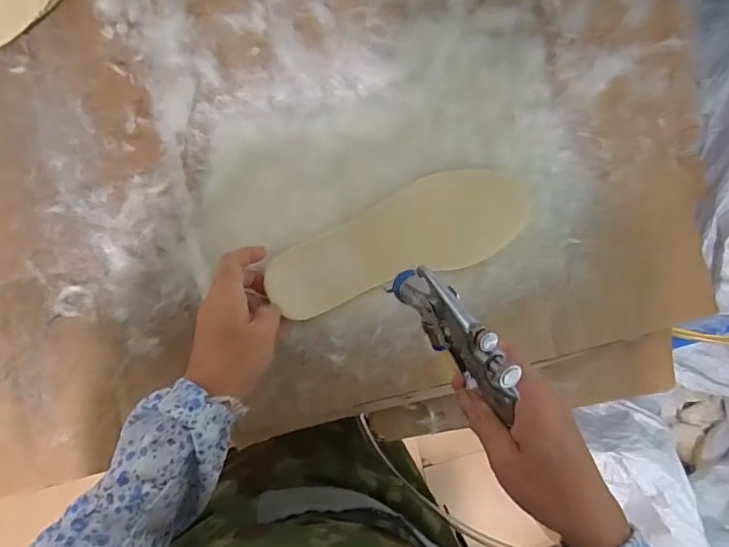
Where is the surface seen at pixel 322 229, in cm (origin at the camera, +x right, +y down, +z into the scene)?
(-3.8, -4.1, 42.5)

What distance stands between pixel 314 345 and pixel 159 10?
1.063ft

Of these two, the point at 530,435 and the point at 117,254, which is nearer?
the point at 530,435

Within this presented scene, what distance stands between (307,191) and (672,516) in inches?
38.73

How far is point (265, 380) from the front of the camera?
0.429m

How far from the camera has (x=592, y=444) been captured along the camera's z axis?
0.956m

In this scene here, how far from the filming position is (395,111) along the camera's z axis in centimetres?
46.1

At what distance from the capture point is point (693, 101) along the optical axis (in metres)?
0.514

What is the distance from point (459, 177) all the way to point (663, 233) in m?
0.254

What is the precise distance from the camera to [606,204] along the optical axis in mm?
495

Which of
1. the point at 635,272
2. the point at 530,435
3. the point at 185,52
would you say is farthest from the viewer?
the point at 635,272

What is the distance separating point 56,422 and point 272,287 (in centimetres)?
23.2

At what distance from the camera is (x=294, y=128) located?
0.440m

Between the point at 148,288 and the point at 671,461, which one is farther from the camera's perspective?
the point at 671,461

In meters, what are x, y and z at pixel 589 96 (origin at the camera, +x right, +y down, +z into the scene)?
(0.247, -0.193, 0.498)

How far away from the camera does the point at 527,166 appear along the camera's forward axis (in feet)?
1.570

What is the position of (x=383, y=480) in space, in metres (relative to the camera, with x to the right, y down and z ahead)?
(0.020, 0.215, 0.479)

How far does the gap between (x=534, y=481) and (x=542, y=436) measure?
0.027m

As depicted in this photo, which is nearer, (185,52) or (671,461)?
(185,52)

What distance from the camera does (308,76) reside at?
17.54 inches

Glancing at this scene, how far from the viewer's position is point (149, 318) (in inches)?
17.36

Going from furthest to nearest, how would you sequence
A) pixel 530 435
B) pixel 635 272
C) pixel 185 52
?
pixel 635 272 → pixel 185 52 → pixel 530 435

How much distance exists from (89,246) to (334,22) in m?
0.314
